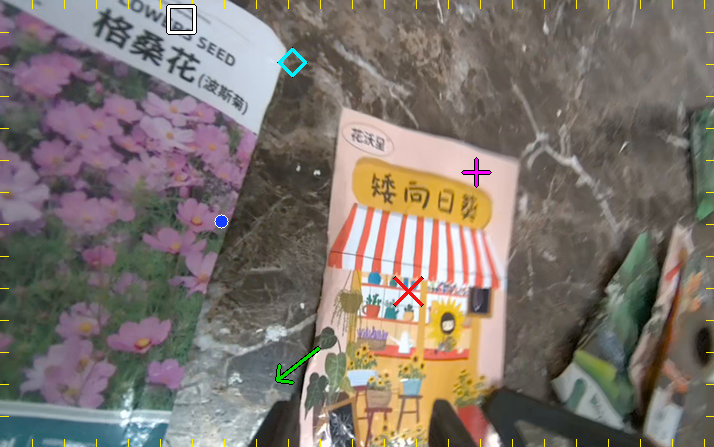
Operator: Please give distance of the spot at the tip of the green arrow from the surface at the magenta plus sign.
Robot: ~0.155 meters
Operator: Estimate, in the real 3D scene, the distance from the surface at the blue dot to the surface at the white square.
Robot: ~0.069 meters
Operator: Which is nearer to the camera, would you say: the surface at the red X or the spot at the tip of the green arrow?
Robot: the spot at the tip of the green arrow
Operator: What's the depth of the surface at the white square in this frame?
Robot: ~0.123 meters
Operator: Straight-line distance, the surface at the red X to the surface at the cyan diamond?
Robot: ~0.118 meters
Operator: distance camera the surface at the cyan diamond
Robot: ~0.152 meters
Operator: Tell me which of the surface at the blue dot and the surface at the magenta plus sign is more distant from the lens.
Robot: the surface at the magenta plus sign
